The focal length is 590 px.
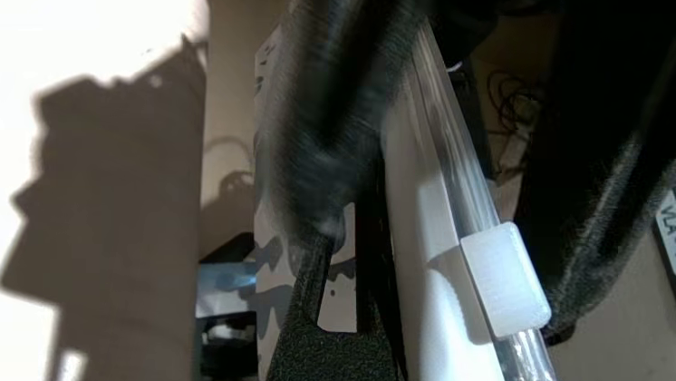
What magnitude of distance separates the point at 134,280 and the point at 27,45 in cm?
12.7

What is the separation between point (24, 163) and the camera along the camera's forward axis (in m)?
0.255

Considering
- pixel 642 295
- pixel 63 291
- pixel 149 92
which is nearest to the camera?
pixel 63 291

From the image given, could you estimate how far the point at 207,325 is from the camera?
874mm

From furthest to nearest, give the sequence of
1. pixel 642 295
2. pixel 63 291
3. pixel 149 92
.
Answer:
1. pixel 149 92
2. pixel 642 295
3. pixel 63 291

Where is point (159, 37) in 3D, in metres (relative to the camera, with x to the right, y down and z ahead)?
(-0.100, -0.086, 0.326)

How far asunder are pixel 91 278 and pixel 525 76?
195.6 cm

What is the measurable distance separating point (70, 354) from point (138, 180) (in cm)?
8.6

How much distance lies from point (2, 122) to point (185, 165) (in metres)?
0.084

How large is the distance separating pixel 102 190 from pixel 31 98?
5.5 centimetres

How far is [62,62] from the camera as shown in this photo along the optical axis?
28.7 cm

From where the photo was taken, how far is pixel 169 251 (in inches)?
10.78

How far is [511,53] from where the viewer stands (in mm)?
2007

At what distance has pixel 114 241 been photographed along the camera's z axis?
261 mm

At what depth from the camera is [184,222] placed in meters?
0.287

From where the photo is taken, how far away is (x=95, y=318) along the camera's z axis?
243mm

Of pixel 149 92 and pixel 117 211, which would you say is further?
pixel 149 92

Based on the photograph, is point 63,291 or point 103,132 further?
point 103,132

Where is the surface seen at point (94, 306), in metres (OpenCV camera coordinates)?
(-0.102, 0.048, 0.245)

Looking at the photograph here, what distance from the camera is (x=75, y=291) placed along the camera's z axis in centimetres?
24.3

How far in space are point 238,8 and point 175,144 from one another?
1272 millimetres

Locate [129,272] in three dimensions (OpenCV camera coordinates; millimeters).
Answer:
(-92, 36, 259)
